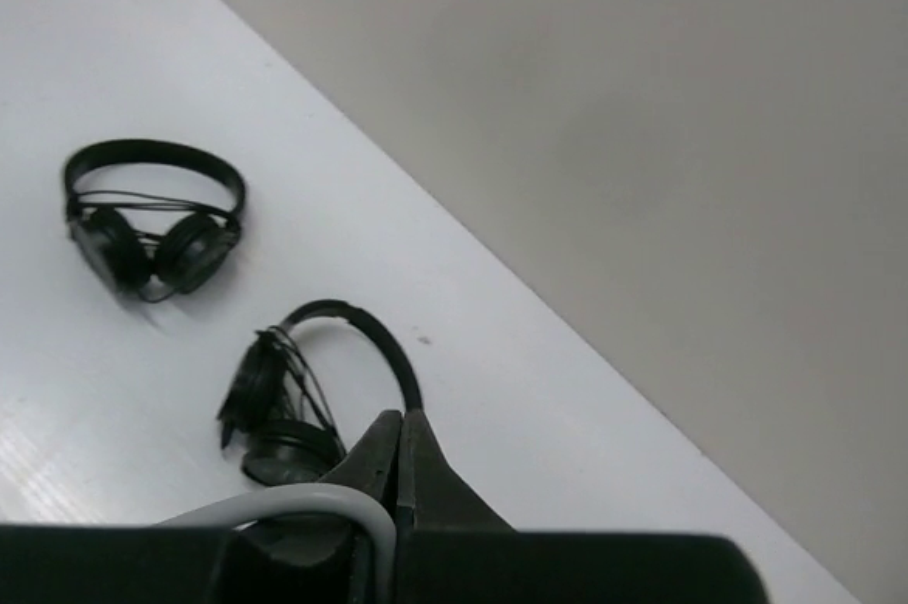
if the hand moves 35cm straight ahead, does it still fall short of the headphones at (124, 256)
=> no
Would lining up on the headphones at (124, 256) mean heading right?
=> no
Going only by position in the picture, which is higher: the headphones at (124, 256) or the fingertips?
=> the headphones at (124, 256)
